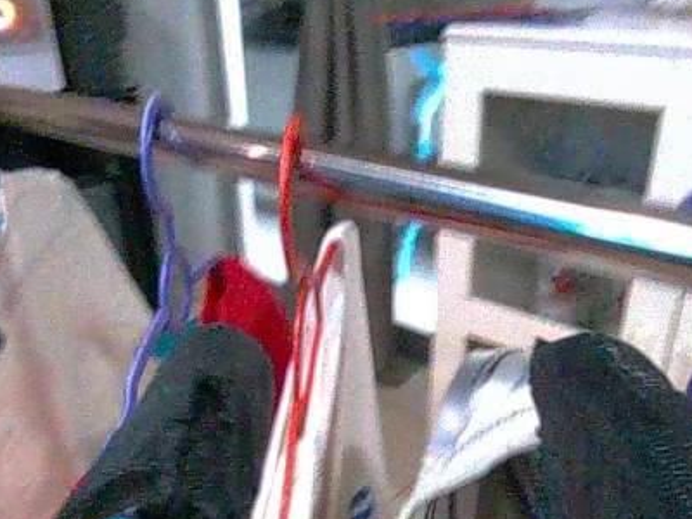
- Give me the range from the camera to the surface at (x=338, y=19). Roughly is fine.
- I'd estimate 124 centimeters.
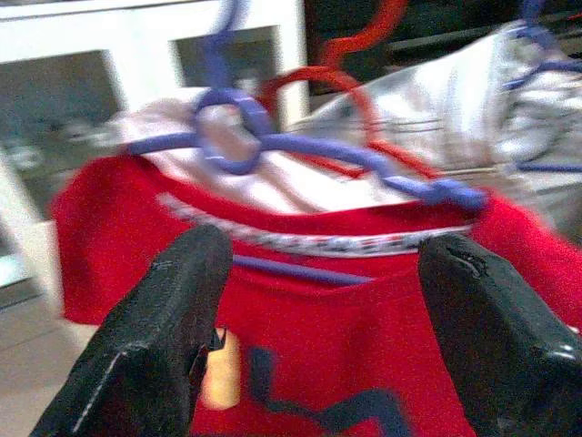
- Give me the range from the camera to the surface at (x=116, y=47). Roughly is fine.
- I'd estimate 66 centimeters.
